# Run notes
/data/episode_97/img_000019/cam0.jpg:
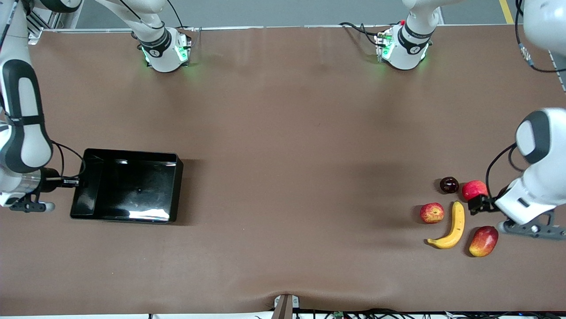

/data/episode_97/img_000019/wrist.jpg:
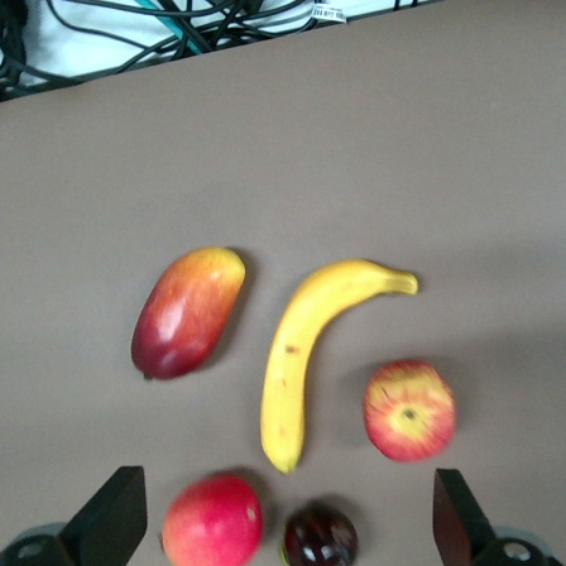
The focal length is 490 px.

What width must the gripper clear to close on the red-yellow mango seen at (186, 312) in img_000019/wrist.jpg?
Approximately 6.2cm
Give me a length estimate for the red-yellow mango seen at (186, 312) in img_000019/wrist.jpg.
Approximately 11.6cm
